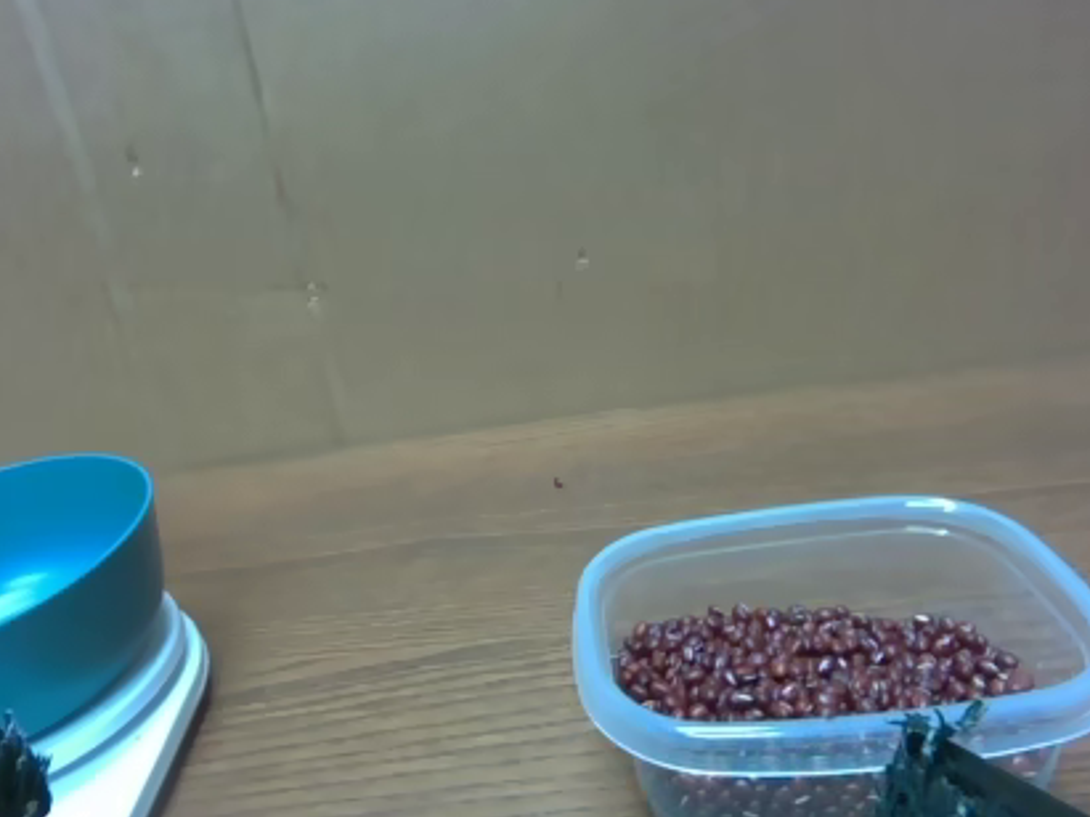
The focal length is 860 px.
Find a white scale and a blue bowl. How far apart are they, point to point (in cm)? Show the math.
White scale: at (110, 749), depth ~ 35.0 cm
Blue bowl: at (3, 558), depth ~ 43.2 cm
Offset across the image ~ 11.1 cm
Depth offset = 43.2 - 35.0 = 8.2 cm
Total distance = sqrt(offset across the image**2 + depth offset**2) = sqrt(11.1**2 + 8.2**2) = 13.8 cm
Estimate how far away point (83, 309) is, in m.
0.62
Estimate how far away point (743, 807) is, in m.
0.25
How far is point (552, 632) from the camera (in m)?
0.41
